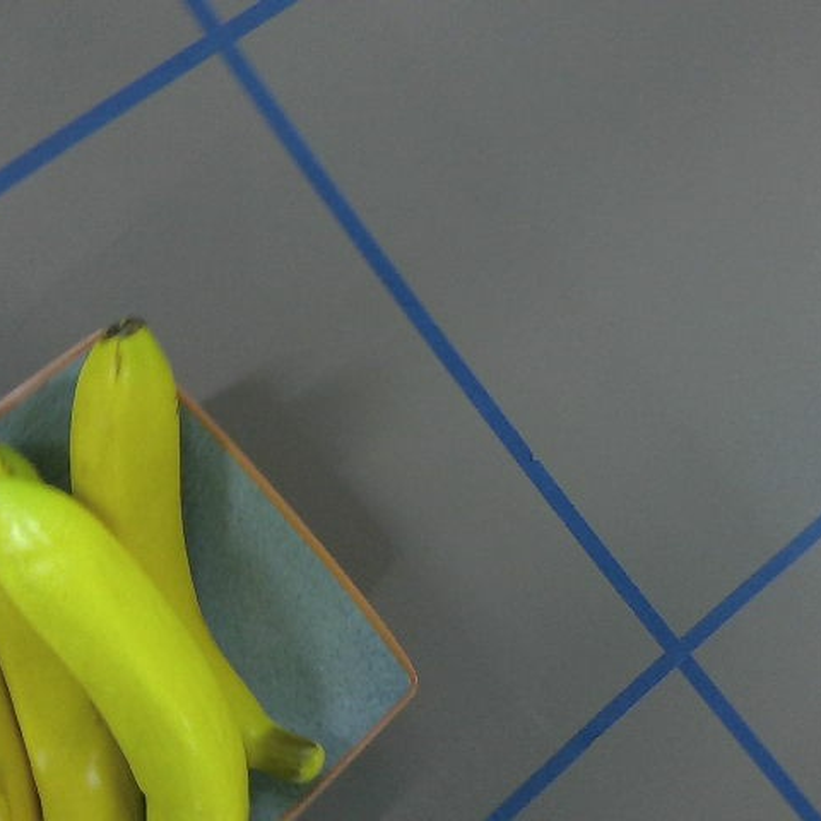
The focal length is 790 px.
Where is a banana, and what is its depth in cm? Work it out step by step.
Location: (124, 435)
Edges: (90, 350), (256, 768)
Size in the image = sqrt((256 - 90)^2 + (768 - 350)^2) = 450 px
Physical size: about 18.7 cm
Distance = focal length * physical size / size in the image = 790 * 18.7 / 450 = 32.8 cm
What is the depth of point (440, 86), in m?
0.42
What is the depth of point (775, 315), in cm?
44.9
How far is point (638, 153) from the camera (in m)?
0.44
